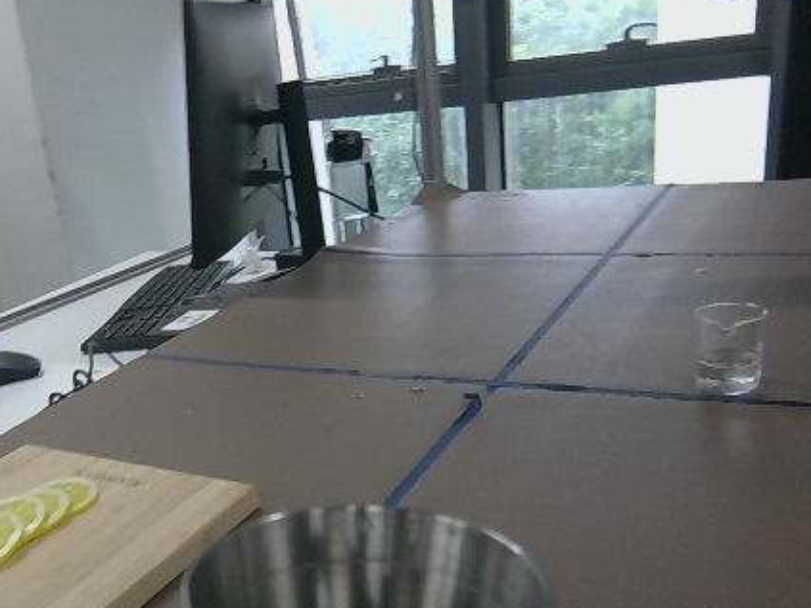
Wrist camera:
estimated depth of the cup @ 731,327 (centimeters): 64.9
the cup @ 731,327 long side (centimeters): 7.2
